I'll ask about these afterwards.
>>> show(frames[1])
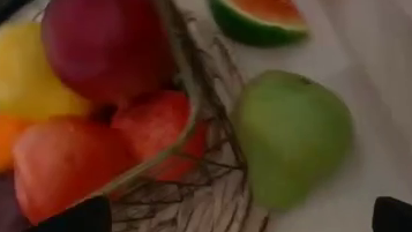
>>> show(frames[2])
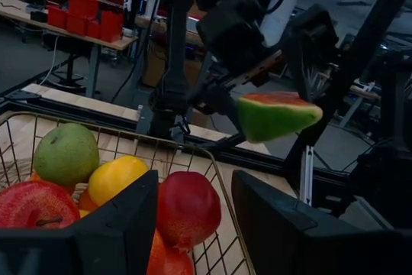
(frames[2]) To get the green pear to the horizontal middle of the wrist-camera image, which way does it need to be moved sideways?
Right
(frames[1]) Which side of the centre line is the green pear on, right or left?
Right
